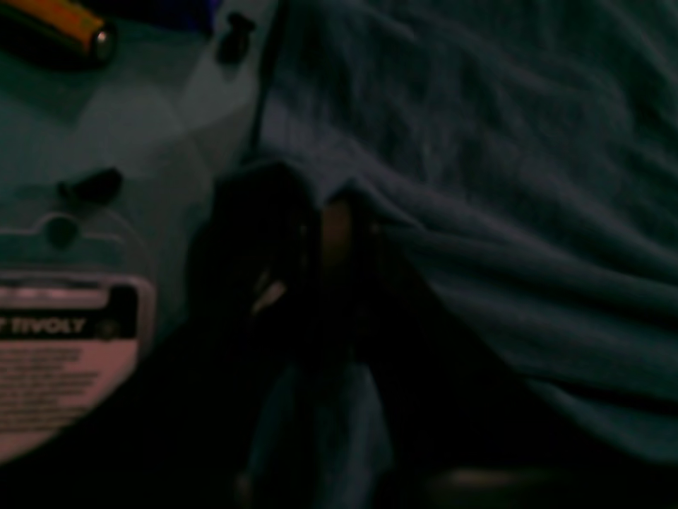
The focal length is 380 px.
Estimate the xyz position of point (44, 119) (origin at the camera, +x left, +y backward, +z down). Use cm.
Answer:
(8.6, -11.0, -3.9)

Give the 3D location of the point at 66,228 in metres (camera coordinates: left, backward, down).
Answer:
(0.074, -0.102, -0.007)

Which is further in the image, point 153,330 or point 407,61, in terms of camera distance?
point 407,61

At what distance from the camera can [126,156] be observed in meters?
0.114

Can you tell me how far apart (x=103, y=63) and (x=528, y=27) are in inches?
6.51

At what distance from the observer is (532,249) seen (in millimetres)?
146

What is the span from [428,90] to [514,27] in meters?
0.057

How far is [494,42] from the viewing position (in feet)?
0.528

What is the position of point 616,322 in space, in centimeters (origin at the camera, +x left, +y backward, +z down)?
(-11.1, -15.5, 2.7)

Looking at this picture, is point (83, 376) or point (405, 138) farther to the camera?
point (405, 138)

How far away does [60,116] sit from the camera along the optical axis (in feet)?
0.363

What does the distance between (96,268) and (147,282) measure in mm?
13

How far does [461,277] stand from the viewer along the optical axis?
0.450ft

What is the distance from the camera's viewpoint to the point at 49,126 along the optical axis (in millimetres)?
110

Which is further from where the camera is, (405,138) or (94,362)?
(405,138)

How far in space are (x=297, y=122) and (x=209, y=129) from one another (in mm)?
28

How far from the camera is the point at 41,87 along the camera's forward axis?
11.0cm

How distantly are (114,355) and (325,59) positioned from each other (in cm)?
11.3

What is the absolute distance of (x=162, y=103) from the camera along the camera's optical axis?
0.391 ft

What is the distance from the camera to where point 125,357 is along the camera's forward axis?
0.310 ft
